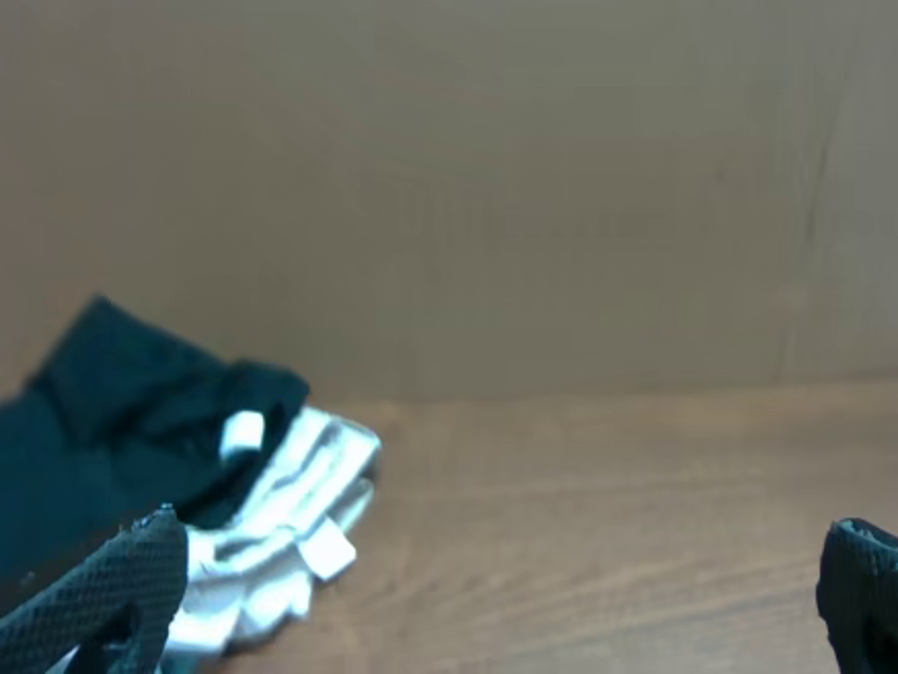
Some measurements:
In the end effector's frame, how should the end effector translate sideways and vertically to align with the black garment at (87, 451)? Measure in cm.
27.9 cm to the left; 20.8 cm down.
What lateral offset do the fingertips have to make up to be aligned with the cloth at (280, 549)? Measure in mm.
143 mm to the left.
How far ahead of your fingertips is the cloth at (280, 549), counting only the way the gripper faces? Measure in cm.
23.8 cm.
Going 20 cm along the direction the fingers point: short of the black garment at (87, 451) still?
Yes.
